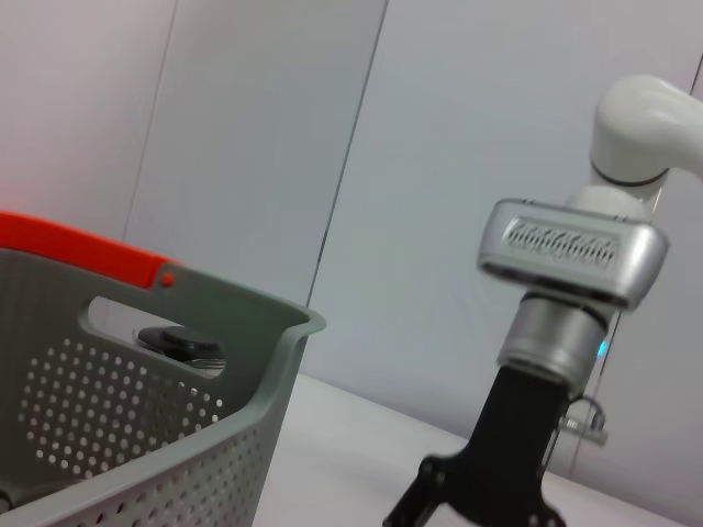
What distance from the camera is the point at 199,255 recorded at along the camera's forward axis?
0.677 m

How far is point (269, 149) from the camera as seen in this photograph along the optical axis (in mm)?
739

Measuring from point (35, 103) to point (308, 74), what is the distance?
371 millimetres

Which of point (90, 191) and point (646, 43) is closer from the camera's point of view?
point (90, 191)

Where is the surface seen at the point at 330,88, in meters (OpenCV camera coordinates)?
(-0.018, -0.219, 0.818)

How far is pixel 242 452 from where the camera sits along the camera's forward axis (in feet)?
1.064

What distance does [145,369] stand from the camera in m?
0.441

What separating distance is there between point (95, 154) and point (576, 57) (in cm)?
57.4

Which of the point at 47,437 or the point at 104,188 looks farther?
the point at 104,188

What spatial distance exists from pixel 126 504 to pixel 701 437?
2.483 ft

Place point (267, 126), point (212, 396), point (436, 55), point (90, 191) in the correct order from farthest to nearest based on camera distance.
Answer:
point (436, 55) > point (267, 126) > point (90, 191) > point (212, 396)

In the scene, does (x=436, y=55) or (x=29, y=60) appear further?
(x=436, y=55)

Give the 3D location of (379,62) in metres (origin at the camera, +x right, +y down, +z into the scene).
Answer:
(0.045, -0.267, 0.873)

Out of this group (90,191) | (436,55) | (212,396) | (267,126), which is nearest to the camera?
(212,396)

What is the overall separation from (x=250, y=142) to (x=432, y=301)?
32.7 cm

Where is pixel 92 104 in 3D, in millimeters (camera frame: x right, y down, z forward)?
(-185, -119, 495)

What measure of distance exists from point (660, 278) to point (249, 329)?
0.585 metres

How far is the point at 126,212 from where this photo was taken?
562 millimetres

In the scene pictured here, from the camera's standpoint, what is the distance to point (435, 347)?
0.880 meters

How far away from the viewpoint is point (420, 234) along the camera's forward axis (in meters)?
0.875

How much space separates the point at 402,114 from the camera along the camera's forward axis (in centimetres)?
86.9

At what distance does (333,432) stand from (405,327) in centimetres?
20.1

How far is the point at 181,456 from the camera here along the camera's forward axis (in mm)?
249
